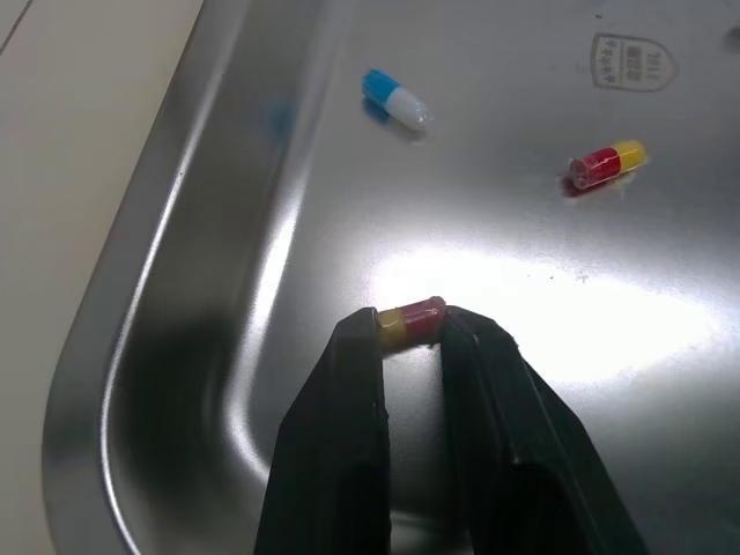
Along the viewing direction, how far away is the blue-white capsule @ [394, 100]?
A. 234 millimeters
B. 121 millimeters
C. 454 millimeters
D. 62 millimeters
B.
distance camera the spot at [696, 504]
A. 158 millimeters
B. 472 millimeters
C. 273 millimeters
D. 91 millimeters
D.
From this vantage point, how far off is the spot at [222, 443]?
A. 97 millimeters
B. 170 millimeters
A.
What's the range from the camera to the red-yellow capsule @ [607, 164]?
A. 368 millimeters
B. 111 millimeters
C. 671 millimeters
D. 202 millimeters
B.
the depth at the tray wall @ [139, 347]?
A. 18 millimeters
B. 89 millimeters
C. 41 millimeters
B.
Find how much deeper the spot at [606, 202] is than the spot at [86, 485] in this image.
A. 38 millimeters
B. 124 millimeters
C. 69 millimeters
A.
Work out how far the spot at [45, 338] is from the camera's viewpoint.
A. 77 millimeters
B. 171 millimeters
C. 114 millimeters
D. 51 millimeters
C.
